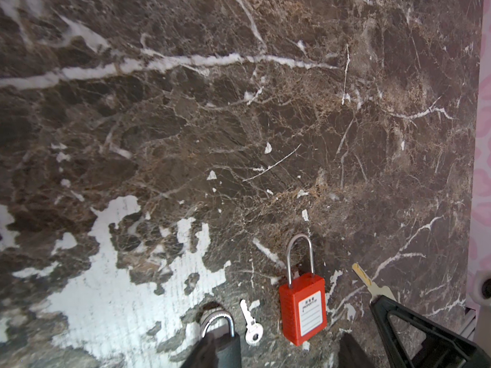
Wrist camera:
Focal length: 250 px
The remaining forward travel before the fingers are even with the small key at pixel column 251, row 328 is 7.8 cm.
Seen from the gripper's frame, the fingertips reach the black padlock at pixel column 229, row 355 by moving 3.2 cm left, 8.3 cm down and 5.4 cm forward.
Taken left-right from the claw, the small key at pixel column 251, row 328 is located 1.8 cm left.
